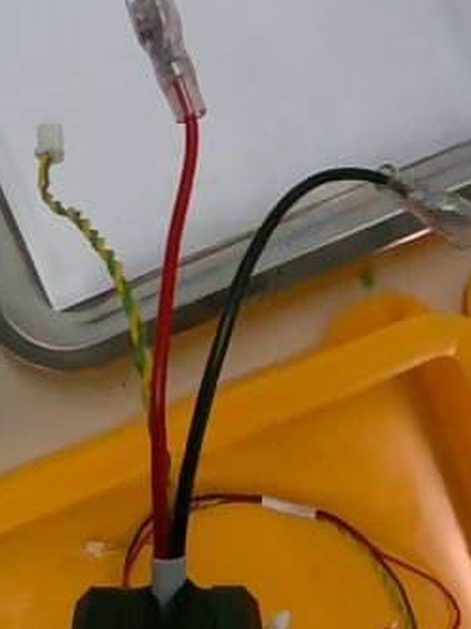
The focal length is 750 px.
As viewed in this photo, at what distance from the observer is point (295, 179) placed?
0.302 metres

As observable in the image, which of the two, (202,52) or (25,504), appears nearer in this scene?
(25,504)

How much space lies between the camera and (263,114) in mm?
295

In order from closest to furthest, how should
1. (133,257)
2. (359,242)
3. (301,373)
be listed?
(301,373), (359,242), (133,257)

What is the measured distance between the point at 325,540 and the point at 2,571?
144mm

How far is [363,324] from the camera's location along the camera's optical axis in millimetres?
308

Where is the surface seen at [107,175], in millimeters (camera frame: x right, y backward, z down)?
(-52, -299, -56)

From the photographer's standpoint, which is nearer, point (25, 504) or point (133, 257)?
point (25, 504)

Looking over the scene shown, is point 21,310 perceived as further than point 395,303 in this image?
No

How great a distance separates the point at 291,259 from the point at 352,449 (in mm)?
97

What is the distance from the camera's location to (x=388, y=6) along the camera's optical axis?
0.288 metres

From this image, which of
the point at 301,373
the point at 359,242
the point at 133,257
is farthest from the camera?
the point at 133,257

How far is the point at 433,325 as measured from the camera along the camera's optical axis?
0.830ft

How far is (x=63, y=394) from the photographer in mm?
326

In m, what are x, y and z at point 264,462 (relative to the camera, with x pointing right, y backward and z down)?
(0.012, -0.331, 0.063)

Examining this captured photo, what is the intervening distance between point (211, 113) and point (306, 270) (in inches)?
2.90

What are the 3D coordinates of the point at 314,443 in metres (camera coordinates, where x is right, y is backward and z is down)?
(0.033, -0.330, 0.054)

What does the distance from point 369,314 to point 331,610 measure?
137 mm

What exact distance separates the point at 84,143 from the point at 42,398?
0.368ft

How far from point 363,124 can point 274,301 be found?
8.1 centimetres

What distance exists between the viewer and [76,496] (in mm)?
264

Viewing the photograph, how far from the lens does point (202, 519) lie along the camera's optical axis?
13.25 inches

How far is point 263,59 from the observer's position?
29.0cm
